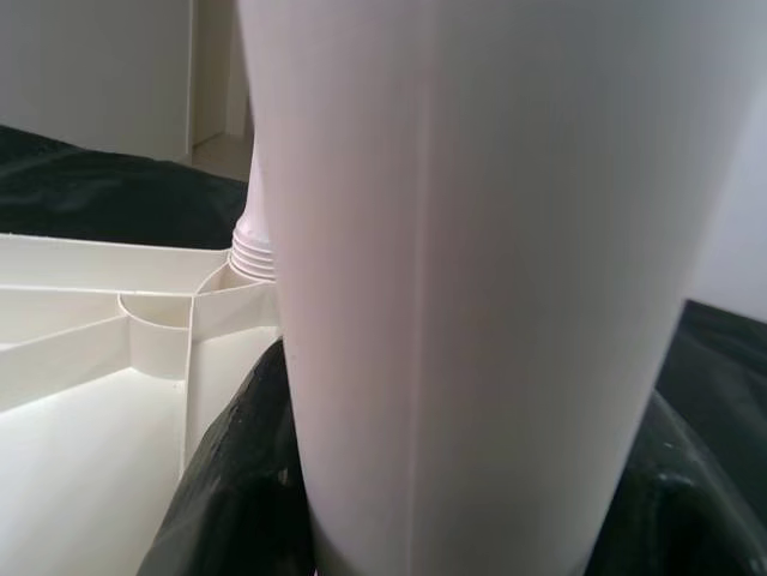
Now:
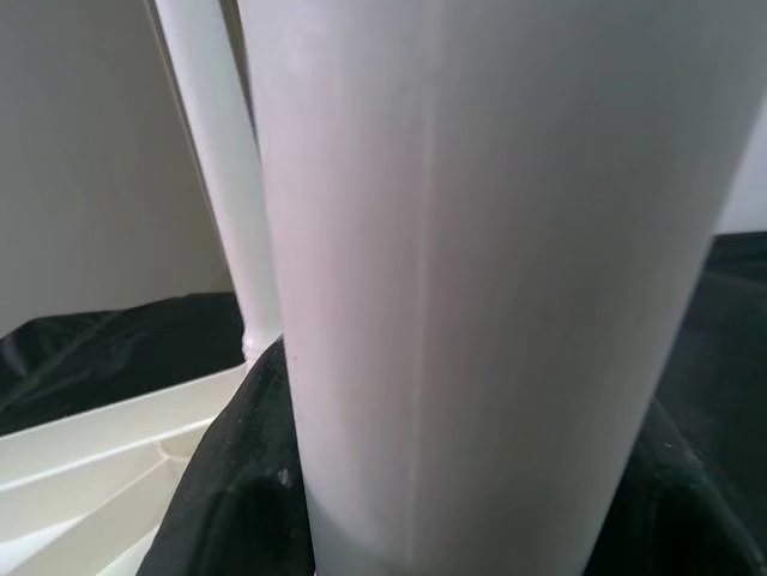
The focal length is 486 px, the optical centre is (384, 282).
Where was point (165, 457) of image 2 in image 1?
[124, 313]
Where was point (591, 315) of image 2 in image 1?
out of view
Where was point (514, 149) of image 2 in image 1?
out of view
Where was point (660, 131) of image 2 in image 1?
out of view
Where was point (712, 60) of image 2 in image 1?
out of view
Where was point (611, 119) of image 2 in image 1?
out of view
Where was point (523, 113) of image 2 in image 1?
out of view
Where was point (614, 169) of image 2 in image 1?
out of view
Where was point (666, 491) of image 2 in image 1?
on the gripper
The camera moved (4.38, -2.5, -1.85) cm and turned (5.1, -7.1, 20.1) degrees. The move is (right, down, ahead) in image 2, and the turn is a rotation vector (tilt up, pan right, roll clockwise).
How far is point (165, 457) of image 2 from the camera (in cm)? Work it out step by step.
Match in image 1: (124, 313)
Lens distortion: small
Corrected for the turn = (124, 313) rotated by (-5.1, 7.1, -20.1) degrees = (225, 428)
Parallax in x = 225 − 165 = 60 px
Pixels from centre = 225 − 384 = -159 px
Depth = (focal length × move right − pixels from centre × move ahead) / parallax = (486 × 4.38 − (-159) × (-1.85)) / 60 = (2128.68 − 294.15) / 60 = 1834.53 / 60 = 30.6 cm
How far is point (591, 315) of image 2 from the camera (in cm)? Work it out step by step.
Match in image 1: out of view, so can't triangulate
Estimated depth ≈ 5.1 cm
